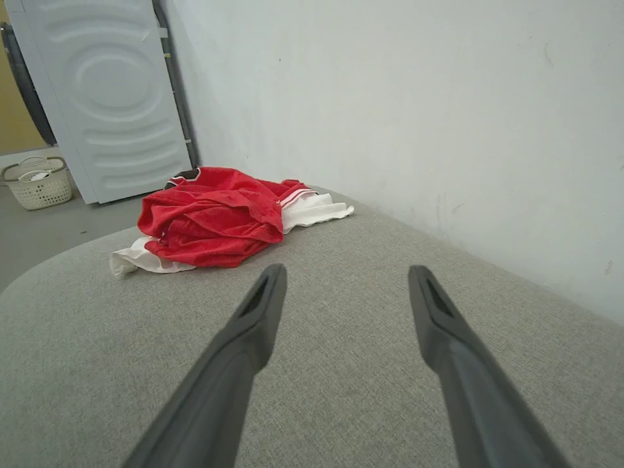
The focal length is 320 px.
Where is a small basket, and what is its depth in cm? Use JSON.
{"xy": [39, 182], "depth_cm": 148.5}
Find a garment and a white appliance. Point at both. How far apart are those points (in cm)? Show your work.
Garment: at (214, 221), depth: about 37.1 cm
White appliance: at (110, 97), depth: about 133.5 cm
Gap across the image: about 102.1 cm
Depth gap = 133.5 - 37.1 = 96.4 cm
Distance = sqrt(gap across the image^2 + depth gap^2) = sqrt(102.1^2 + 96.4^2) = 140.4 cm
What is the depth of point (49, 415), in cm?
22.7
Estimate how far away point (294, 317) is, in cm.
28.9
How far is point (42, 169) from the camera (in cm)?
152.0
